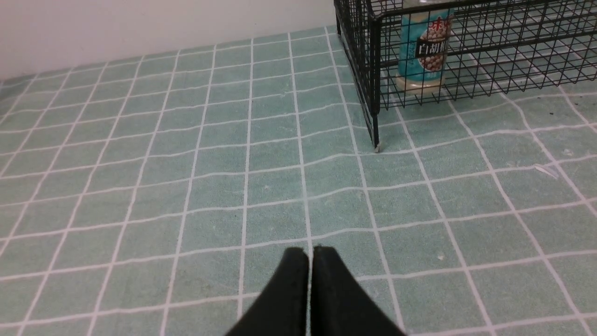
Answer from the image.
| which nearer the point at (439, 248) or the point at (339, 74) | point at (439, 248) |
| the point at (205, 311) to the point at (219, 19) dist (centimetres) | 39 |
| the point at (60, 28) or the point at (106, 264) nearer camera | point at (106, 264) |
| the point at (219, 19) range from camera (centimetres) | 53 |
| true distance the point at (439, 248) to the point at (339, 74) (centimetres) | 24 |
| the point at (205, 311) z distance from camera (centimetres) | 27 |
